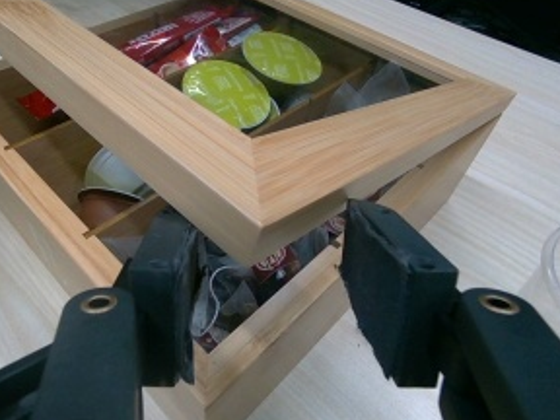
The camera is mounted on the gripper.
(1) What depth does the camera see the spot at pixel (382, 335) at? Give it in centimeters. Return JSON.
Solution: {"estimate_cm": 8.1}
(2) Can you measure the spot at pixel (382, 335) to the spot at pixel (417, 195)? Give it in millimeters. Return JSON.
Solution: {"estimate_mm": 130}
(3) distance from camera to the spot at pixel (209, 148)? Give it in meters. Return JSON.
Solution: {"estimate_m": 0.092}
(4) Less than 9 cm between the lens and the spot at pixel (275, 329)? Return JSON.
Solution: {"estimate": false}
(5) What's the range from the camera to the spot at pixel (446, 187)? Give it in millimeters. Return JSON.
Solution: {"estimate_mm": 259}
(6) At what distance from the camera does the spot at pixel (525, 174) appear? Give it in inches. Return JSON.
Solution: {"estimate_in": 13.5}
